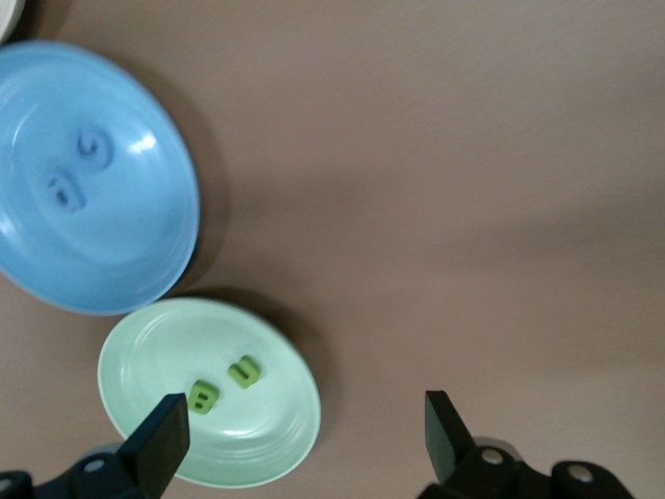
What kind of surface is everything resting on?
A plain, brownish-beige surface
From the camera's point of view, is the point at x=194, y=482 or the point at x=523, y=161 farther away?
point at x=194, y=482
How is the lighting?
Soft and rather dim, with some shadows
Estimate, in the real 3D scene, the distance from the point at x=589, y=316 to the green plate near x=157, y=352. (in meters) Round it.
0.36
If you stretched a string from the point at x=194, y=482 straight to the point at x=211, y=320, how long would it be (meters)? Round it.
0.17
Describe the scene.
A blue plate and a pale green plate sit on the left side of a plain brownish surface, each holding two small letter-shaped pieces in a similar color to the plate. The edge of another pale object shows in the top left corner. Two black gripper fingers reach in from the bottom, and the right side of the surface is mostly empty.
